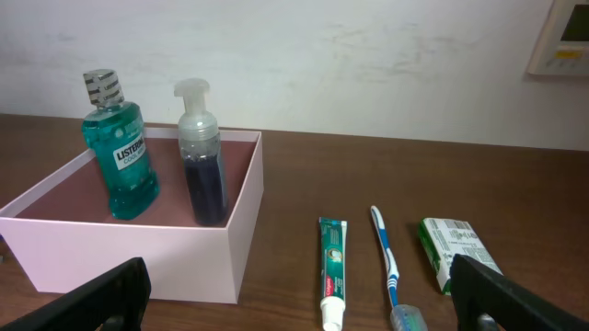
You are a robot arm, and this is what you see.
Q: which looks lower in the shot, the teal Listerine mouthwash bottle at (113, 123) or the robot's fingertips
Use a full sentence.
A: In the shot, the robot's fingertips appear lower than the teal Listerine mouthwash bottle at (113, 123).
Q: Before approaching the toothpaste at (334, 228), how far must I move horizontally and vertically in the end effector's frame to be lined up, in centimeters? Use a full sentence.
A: It's 4.8 centimetres to the right and 14.2 centimetres down in the gripper's frame.
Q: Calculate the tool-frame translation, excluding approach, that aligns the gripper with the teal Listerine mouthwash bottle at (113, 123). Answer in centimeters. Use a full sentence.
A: Move the gripper 19.4 centimetres to the left and 2.2 centimetres down.
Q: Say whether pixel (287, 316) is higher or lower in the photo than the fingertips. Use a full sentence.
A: In the photo, pixel (287, 316) appears lower than the fingertips.
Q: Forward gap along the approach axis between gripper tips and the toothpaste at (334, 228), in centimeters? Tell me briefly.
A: About 21.5 centimetres.
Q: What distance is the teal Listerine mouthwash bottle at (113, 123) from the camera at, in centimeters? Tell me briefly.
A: Roughly 32.0 centimetres from the viewpoint.
